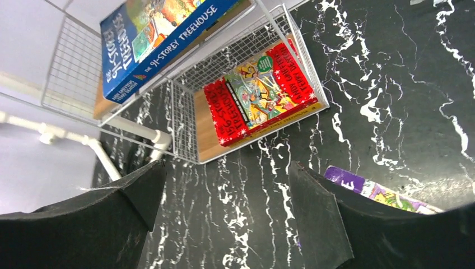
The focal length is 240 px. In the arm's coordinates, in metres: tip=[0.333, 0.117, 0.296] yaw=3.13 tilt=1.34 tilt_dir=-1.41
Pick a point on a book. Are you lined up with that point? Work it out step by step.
Book: pixel (150, 28)
Spot straight below the gripper: (341, 208)
Gap right in the picture ≈ -0.098 m
Gap up in the picture ≈ 0.169 m
Picture right, in the arm's axes = (cos(yaw), sin(yaw)) = (cos(3.13), sin(3.13)) = (-1.000, 0.012)
Picture up, in the arm's axes = (-sin(yaw), cos(yaw)) = (-0.012, -1.000)
Move = gap right · picture right + gap up · picture up = -0.098 · (-1.000, 0.012) + 0.169 · (-0.012, -1.000) = (0.096, -0.170) m
New position = tip + move = (0.333, 0.117) + (0.096, -0.170) = (0.429, -0.053) m
Length of the move = √(0.096² + (-0.170)²) = 0.195 m
Lined up (within 0.02 m)? 0.195 ≥ 0.02, so no
